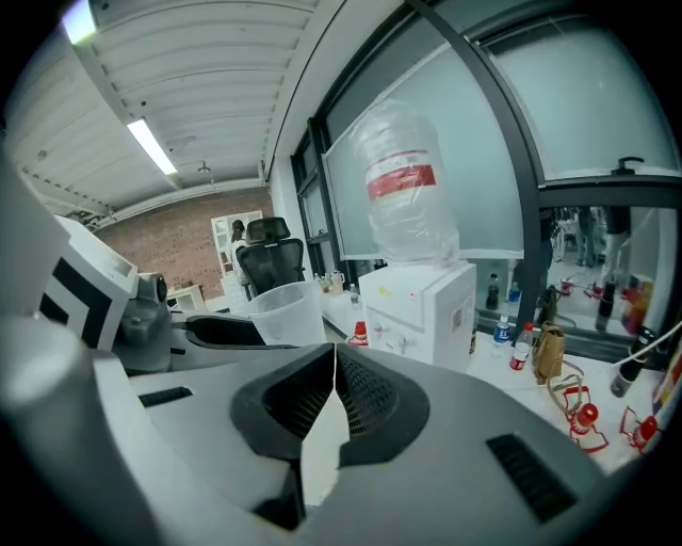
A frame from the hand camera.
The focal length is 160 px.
What's the depth to the cup @ x=289, y=314?
A: 12 centimeters
B: 8 centimeters
Answer: A: 12 centimeters
What's the camera's distance to the spot at pixel x=325, y=135?
A: 346 centimeters
B: 74 centimeters
C: 160 centimeters
Answer: C: 160 centimeters
Distance between the cup @ x=289, y=314 and the spot at pixel x=322, y=224 please
A: 212 centimeters
B: 385 centimeters
Answer: A: 212 centimeters
Estimate depth: the spot at pixel x=322, y=224.
A: 109 centimeters
B: 214 centimeters
C: 423 centimeters
D: 833 centimeters
Answer: B: 214 centimeters
Compute the depth of the spot at pixel x=335, y=319 in camera coordinates.
A: 167 centimeters
B: 107 centimeters
C: 68 centimeters
Answer: A: 167 centimeters
Tell which is farther away: the spot at pixel x=232, y=201 or the spot at pixel x=378, y=144.
A: the spot at pixel x=378, y=144
B: the spot at pixel x=232, y=201
Answer: B: the spot at pixel x=232, y=201
